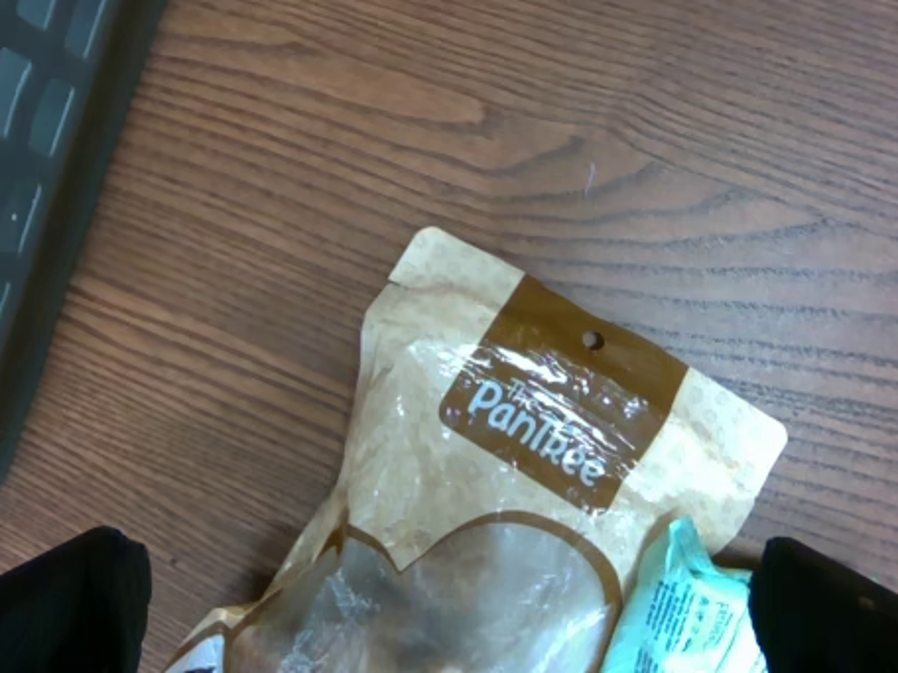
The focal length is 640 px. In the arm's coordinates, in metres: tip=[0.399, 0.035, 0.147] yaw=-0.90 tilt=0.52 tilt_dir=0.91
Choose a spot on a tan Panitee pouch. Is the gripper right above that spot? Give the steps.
Tan Panitee pouch: pixel (544, 437)
Going straight down, the gripper lands at: (489, 453)
Error right in the image ≈ 0.019 m
Error up in the image ≈ 0.005 m
Image right, in the arm's axes = (cos(yaw), sin(yaw)) = (cos(-0.90), sin(-0.90)) = (0.622, -0.783)
Image up, in the arm's axes = (-sin(yaw), cos(yaw)) = (0.783, 0.622)
Move = error right * image right + error up * image up = 0.019 * (0.622, -0.783) + 0.005 * (0.783, 0.622) = (0.016, -0.012) m
Target = tip + move = (0.399, 0.035) + (0.016, -0.012) = (0.415, 0.023) m
Distance to move = sqrt(0.016^2 + (-0.012)^2) = 0.02000 m
Lined up (within 0.02 m)? 0.02000 >= 0.02, so no
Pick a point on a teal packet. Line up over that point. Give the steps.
Teal packet: pixel (684, 646)
Going straight down, the gripper lands at: (489, 453)
Error right in the image ≈ 0.064 m
Error up in the image ≈ -0.060 m
Image right, in the arm's axes = (cos(yaw), sin(yaw)) = (cos(-0.90), sin(-0.90)) = (0.622, -0.783)
Image up, in the arm's axes = (-sin(yaw), cos(yaw)) = (0.783, 0.622)
Move = error right * image right + error up * image up = 0.064 * (0.622, -0.783) + (-0.060) * (0.783, 0.622) = (-0.007, -0.087) m
Target = tip + move = (0.399, 0.035) + (-0.007, -0.087) = (0.392, -0.052) m
Distance to move = sqrt((-0.007)^2 + (-0.087)^2) = 0.087 m
Already lined up (within 0.02 m)? 0.087 >= 0.02, so no
